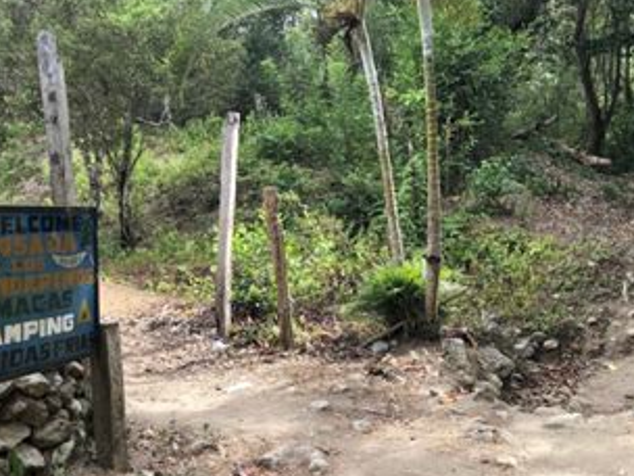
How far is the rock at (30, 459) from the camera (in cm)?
386.4
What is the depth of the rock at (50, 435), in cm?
405.5
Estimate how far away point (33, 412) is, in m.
3.96
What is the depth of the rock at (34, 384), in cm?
398.2
